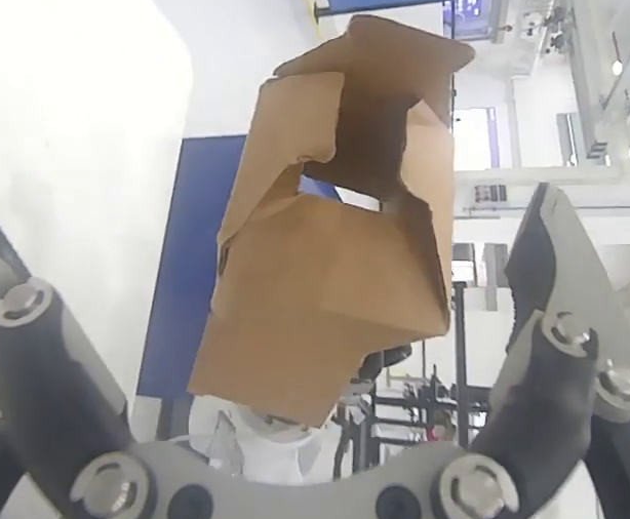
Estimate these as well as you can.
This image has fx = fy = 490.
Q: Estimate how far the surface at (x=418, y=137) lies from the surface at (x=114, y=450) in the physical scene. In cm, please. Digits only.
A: 13.0
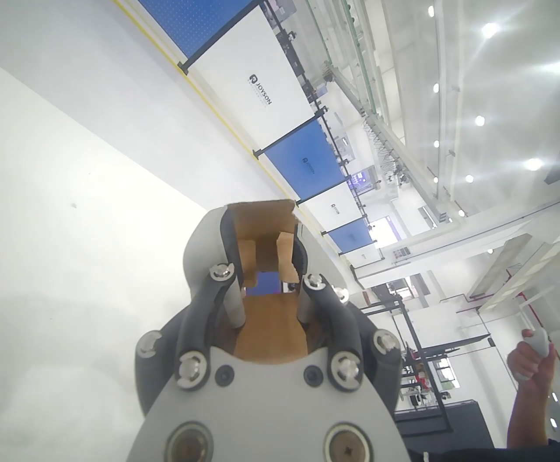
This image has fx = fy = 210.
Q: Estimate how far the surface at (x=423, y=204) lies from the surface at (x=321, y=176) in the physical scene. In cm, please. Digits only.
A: 405.9
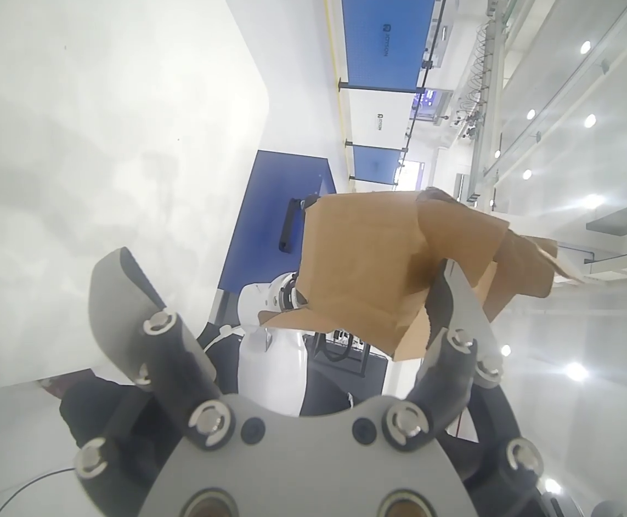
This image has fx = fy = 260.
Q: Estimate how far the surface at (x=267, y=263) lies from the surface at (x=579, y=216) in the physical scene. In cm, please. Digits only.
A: 607.1
